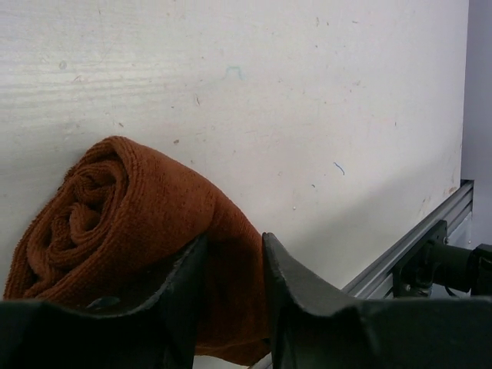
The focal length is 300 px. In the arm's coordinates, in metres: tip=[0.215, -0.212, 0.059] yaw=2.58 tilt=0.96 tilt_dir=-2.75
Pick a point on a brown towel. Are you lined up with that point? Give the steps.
Brown towel: at (128, 205)
Spot straight below the gripper: (234, 236)
Gap right in the image ≈ -0.053 m
Gap up in the image ≈ 0.022 m
Image right, in the arm's axes = (cos(yaw), sin(yaw)) = (cos(2.58), sin(2.58)) = (-0.846, 0.533)
Image up, in the arm's axes = (-sin(yaw), cos(yaw)) = (-0.533, -0.846)
Move = gap right * image right + gap up * image up = -0.053 * (-0.846, 0.533) + 0.022 * (-0.533, -0.846) = (0.033, -0.047) m
Goal = tip + move = (0.215, -0.212) + (0.033, -0.047) = (0.248, -0.259) m
Length of the move = sqrt(0.033^2 + (-0.047)^2) = 0.057 m
Lined up (within 0.02 m)? 0.057 >= 0.02, so no
